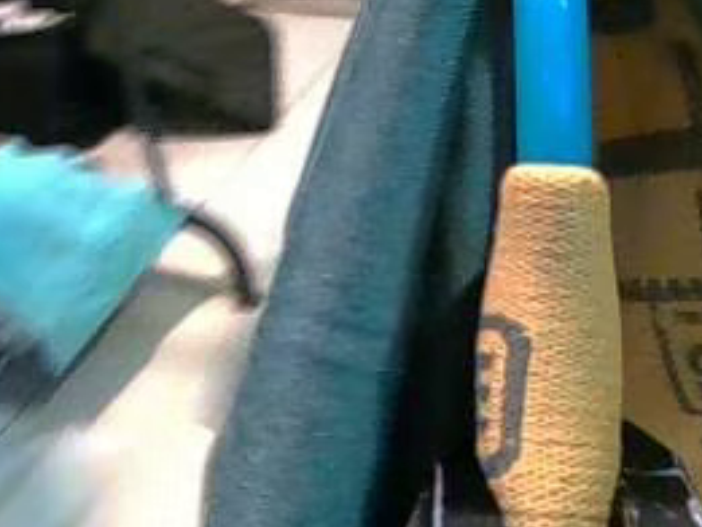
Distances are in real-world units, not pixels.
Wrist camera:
Work out how far point (x=590, y=361) is from point (x=520, y=407). No need to be exact. Tell me briefly. Answer: That's roughly 7 mm.
I'd like the distance from the camera to the yellow wrap seen at (x=550, y=348). No need to be exact. Tell me briefly. Answer: Looks like 86 mm.
Work out how far point (x=367, y=463) is from the camera's viewpoint. No need to be exact. Tell me briefly. Answer: Depth: 92 mm.
Work out which of point (x=684, y=9) and point (x=552, y=329) is closer to the camera. Tell me briefly. Answer: That would be point (x=552, y=329).
How far is point (x=552, y=329) located from point (x=367, y=463)? No need to be exact. Tell me briefly. Answer: About 20 mm apart.
